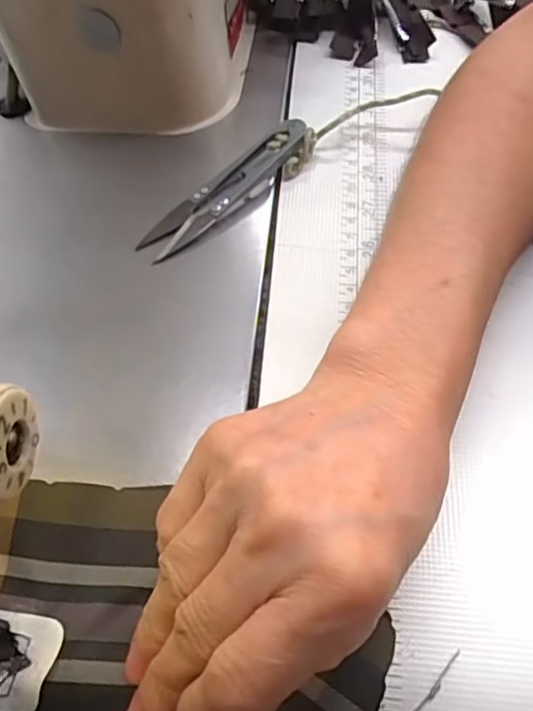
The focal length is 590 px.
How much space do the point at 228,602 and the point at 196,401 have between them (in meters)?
0.128

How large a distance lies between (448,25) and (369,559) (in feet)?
1.114

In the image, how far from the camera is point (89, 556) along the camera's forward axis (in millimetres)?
205

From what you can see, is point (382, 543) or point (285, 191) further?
point (285, 191)

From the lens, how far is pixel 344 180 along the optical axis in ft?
0.972

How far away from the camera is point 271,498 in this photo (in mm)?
146

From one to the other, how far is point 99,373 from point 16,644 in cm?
11.0

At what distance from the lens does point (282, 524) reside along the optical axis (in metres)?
0.143

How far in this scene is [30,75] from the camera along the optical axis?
0.956ft

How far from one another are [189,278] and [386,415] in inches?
5.31

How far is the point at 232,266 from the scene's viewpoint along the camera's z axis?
0.929ft

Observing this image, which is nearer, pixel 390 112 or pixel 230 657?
pixel 230 657

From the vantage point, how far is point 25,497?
0.687 ft

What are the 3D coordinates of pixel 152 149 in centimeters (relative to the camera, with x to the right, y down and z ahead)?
(-6.1, -11.0, 31.3)

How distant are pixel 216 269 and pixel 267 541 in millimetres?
162

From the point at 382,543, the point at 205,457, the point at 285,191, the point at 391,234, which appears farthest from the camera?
the point at 285,191

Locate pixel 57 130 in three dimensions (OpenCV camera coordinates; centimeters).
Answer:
(-11.4, -12.3, 32.1)

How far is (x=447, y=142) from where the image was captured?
0.759ft

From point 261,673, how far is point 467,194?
0.174m

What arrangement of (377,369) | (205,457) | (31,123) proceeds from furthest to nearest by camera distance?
1. (31,123)
2. (377,369)
3. (205,457)

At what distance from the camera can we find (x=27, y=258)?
0.905ft

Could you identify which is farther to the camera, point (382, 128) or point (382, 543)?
point (382, 128)

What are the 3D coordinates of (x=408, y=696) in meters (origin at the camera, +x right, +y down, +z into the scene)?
(0.043, 0.104, 0.183)
